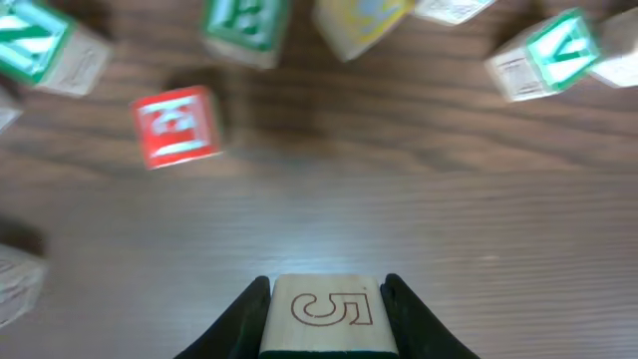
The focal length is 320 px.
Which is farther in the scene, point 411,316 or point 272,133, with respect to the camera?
point 272,133

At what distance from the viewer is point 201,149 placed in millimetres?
141

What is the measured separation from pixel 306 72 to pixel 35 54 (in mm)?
116

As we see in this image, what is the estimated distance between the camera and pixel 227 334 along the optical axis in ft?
0.21

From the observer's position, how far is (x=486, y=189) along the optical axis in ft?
0.62

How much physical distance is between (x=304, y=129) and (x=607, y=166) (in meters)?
0.18

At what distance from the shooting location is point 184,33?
0.16m

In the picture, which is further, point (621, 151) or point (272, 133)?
point (621, 151)

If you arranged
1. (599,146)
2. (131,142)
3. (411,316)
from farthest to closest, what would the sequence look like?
(599,146) > (131,142) > (411,316)

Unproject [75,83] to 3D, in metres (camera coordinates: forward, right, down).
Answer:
(0.149, -0.114, -0.045)

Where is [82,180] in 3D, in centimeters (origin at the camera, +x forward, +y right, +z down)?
(16.6, -12.4, 0.0)

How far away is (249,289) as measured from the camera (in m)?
0.09

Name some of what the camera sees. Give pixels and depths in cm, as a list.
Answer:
- red block (178, 127): 13.9 cm

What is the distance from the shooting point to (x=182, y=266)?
176 millimetres

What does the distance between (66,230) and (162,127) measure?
3.45 inches

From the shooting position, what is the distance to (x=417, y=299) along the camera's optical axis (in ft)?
0.26

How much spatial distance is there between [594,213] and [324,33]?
0.20 meters

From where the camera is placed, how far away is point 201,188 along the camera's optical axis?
0.566ft
